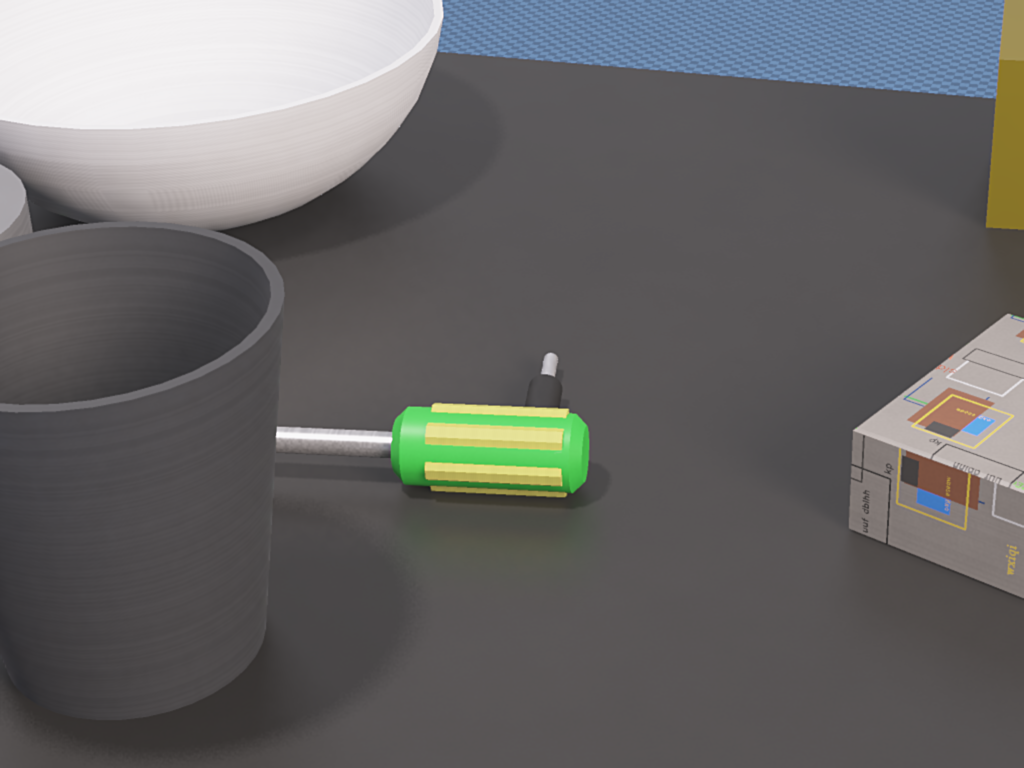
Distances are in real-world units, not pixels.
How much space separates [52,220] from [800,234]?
10.16 inches

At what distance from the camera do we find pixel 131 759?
18.32 inches

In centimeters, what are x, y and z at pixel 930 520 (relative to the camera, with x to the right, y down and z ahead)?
(10.4, 3.4, 51.2)

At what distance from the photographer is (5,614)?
46.6cm

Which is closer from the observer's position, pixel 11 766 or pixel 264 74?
pixel 11 766

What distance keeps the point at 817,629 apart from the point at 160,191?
0.27 metres

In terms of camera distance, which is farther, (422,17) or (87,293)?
(422,17)

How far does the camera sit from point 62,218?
719mm

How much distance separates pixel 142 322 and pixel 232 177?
0.504 ft

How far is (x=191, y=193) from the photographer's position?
65.2 centimetres

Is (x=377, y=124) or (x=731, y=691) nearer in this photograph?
(x=731, y=691)

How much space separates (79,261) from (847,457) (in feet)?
0.70

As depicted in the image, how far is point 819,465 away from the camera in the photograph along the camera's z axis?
1.835 feet

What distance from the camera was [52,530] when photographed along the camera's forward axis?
1.447 ft

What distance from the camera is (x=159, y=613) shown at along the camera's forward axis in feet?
1.51

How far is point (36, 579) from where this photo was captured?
1.482ft

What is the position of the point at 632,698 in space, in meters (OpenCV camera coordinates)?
(0.028, 0.073, 0.476)
